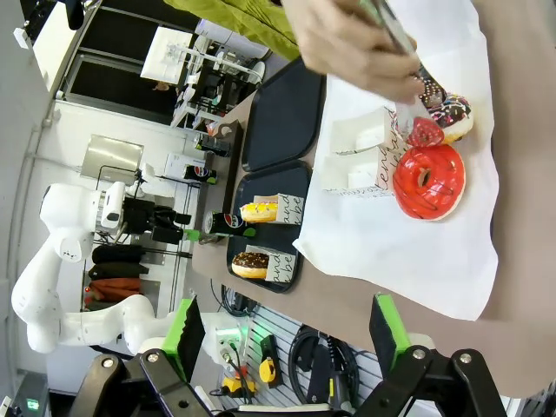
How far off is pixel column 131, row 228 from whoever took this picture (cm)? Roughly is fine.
60 centimeters

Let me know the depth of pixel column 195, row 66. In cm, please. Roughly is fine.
235 centimeters

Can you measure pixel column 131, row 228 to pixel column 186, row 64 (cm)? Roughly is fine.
230 centimeters

